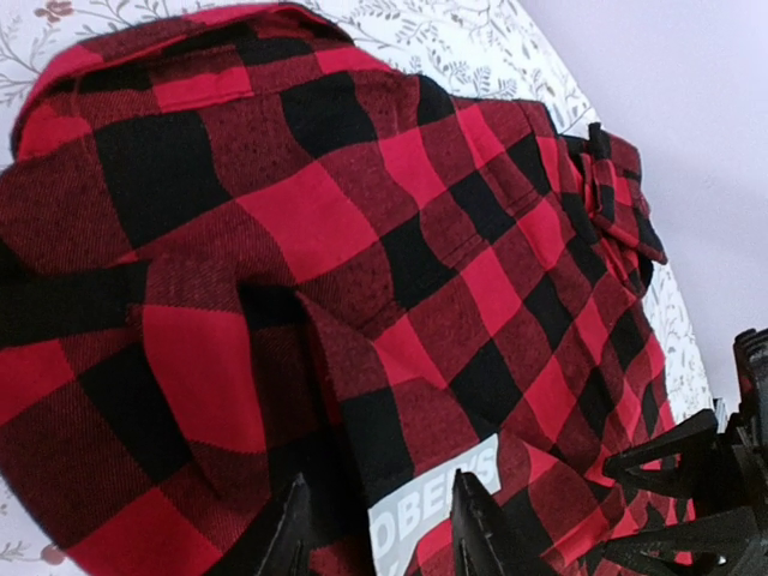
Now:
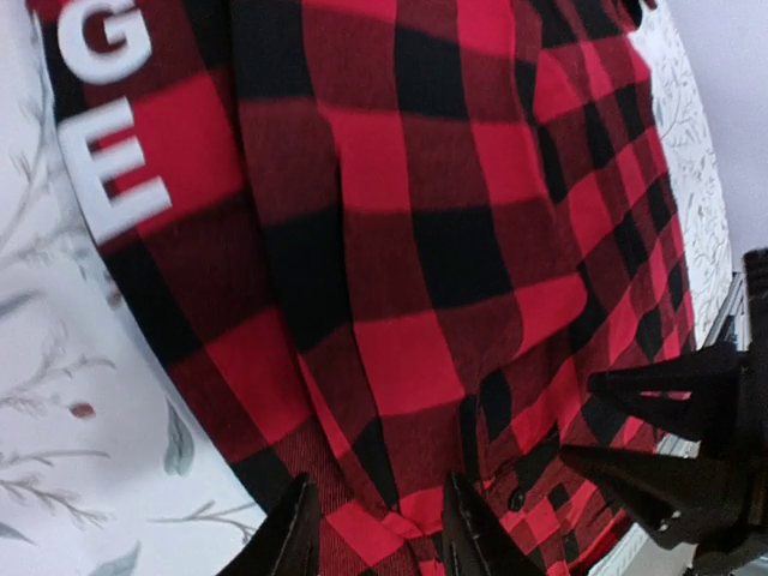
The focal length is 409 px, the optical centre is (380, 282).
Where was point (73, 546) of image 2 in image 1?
out of view
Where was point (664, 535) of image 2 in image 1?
moved
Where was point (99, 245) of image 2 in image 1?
out of view
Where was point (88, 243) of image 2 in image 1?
out of view
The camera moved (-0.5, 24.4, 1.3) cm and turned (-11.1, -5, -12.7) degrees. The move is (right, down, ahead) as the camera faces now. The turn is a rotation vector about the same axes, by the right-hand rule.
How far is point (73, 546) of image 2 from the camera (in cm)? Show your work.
Same point in image 1: out of view, so can't triangulate
Depth by eye: about 9.2 cm
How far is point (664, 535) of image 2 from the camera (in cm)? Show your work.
Same point in image 1: it moved, so can't triangulate
Depth by eye: about 12.9 cm
